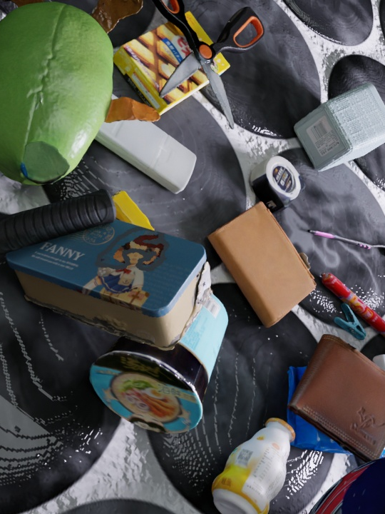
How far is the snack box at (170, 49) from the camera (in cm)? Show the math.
Edges: (134, 88), (207, 34)
True size across the view ~ 11.3 cm
Size in pixels = sqrt((207 - 134)**2 + (88 - 34)**2) = 91 px
Focal length ~ 650 px
Depth = focal length * true size / size in pixels = 650 * 11.3 / 91 = 80.7 cm
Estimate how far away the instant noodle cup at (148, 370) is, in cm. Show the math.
Edges: (91, 384), (228, 317)
True size across the view ~ 14.9 cm
Size in pixels = sqrt((228 - 91)**2 + (384 - 317)**2) = 153 px
Depth = focal length * true size / size in pixels = 650 * 14.9 / 153 = 63.3 cm
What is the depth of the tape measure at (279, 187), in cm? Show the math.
Edges: (261, 162), (290, 204)
True size across the view ~ 6.7 cm
Size in pixels = sqrt((290 - 261)**2 + (204 - 162)**2) = 51 px
Depth = focal length * true size / size in pixels = 650 * 6.7 / 51 = 85.4 cm
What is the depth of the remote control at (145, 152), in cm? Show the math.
Edges: (103, 123), (188, 182)
True size across the view ~ 11.7 cm
Size in pixels = sqrt((188 - 103)**2 + (182 - 123)**2) = 103 px
Depth = focal length * true size / size in pixels = 650 * 11.7 / 103 = 73.8 cm
